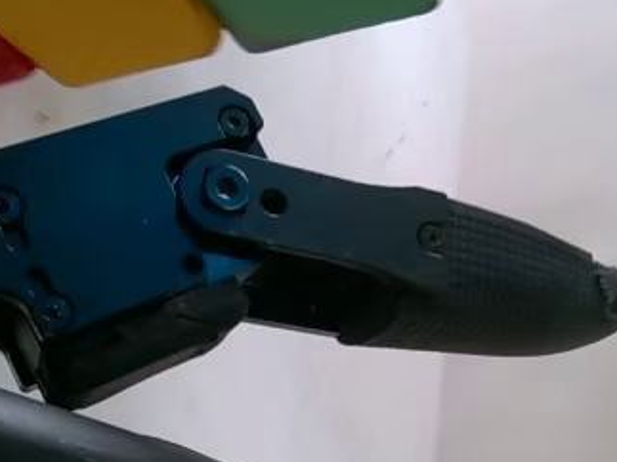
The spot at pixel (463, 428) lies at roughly 0.66 m from the camera.
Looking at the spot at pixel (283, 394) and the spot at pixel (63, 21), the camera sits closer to the spot at pixel (63, 21).
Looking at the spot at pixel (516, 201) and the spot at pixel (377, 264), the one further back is the spot at pixel (516, 201).
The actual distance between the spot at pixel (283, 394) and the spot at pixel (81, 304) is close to 0.32 m.
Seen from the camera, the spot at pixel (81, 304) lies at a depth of 0.09 m.
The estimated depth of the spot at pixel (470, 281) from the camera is 0.10 m.
